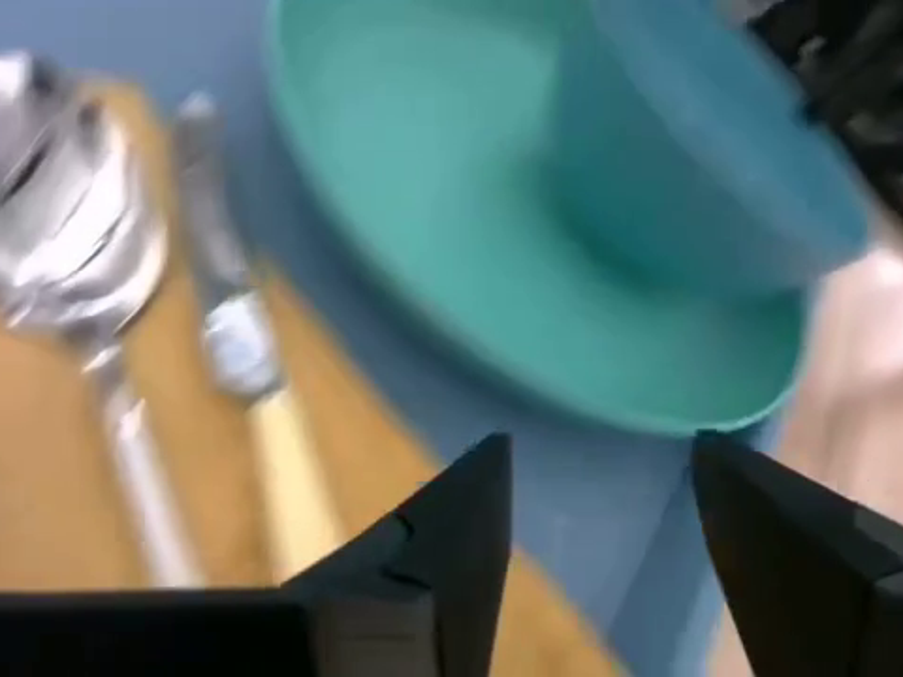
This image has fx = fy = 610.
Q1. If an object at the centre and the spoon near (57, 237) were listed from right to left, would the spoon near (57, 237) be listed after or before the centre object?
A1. After

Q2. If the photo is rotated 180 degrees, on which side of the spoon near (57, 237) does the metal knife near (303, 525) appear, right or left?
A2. Left

